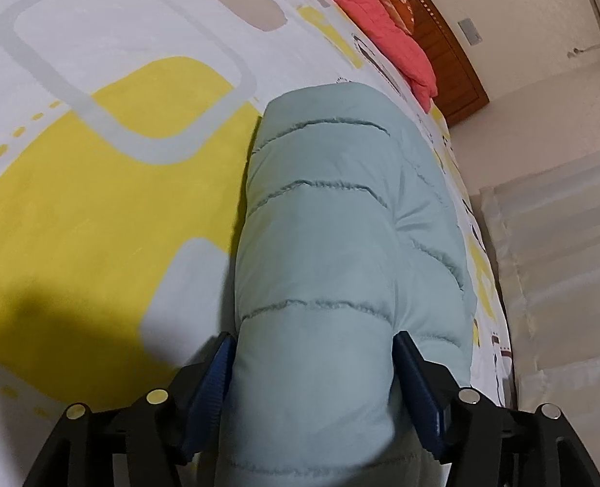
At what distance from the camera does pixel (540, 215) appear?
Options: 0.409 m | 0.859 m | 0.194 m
0.859 m
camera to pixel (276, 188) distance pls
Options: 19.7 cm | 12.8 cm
12.8 cm
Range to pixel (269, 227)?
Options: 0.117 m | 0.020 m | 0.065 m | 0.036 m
0.117 m
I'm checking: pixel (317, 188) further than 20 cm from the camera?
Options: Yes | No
No
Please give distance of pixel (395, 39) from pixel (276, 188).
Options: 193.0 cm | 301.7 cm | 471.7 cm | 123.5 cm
123.5 cm
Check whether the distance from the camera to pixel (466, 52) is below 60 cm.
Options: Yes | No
No
